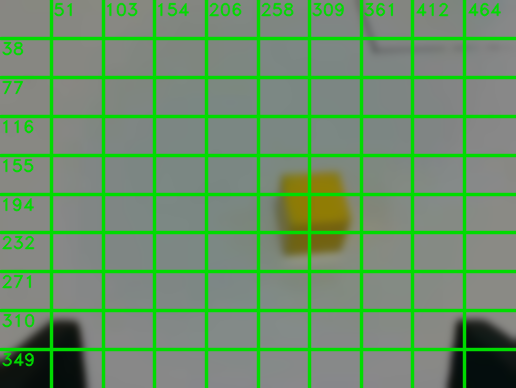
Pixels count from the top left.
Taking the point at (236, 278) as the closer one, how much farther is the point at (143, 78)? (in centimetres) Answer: 10.2 centimetres
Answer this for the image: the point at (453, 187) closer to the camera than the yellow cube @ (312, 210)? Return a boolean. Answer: false
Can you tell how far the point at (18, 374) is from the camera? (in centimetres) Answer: 9.5 centimetres
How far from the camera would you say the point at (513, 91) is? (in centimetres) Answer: 46.7 centimetres
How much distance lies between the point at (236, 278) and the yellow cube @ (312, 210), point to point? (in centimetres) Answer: 7.2 centimetres
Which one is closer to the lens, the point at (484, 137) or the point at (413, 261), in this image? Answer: the point at (413, 261)
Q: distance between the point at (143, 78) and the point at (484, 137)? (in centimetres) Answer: 31.0 centimetres
